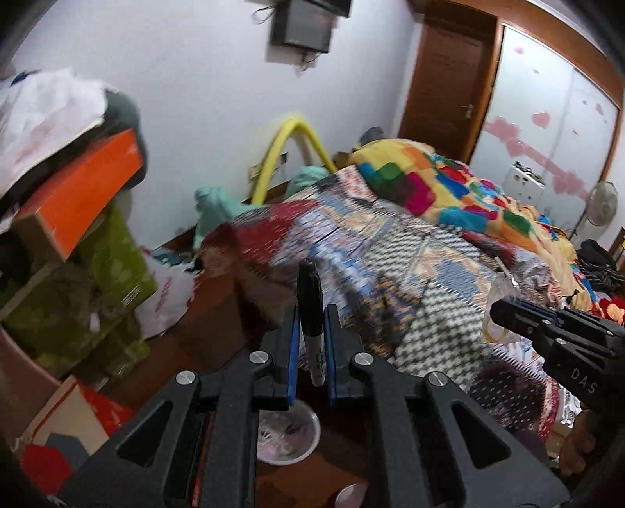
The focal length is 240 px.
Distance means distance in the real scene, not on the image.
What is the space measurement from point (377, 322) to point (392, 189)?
0.578m

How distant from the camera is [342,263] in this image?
1.422 ft

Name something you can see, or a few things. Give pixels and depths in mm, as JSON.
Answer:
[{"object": "white bin", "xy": [287, 434], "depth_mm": 556}, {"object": "black marker", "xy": [311, 313], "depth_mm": 107}, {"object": "bed", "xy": [410, 254], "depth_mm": 545}]

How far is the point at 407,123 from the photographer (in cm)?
258.4

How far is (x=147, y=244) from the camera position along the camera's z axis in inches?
35.75

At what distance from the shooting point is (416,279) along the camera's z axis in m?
0.486

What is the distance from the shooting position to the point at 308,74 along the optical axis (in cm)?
115.2

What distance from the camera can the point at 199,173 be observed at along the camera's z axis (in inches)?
38.84

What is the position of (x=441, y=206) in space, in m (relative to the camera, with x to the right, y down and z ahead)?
(0.466, -0.162, 0.771)

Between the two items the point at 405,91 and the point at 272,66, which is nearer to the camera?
the point at 272,66

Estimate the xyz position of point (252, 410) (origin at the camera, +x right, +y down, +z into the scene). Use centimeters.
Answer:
(-1.8, 4.8, 5.9)

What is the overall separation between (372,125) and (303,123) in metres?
1.243

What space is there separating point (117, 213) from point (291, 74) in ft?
3.874

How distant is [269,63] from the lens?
3.001 feet

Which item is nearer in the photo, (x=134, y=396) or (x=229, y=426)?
(x=229, y=426)

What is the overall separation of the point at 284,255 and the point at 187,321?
0.612 meters

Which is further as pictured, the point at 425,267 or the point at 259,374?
the point at 425,267

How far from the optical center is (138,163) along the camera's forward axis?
372 mm
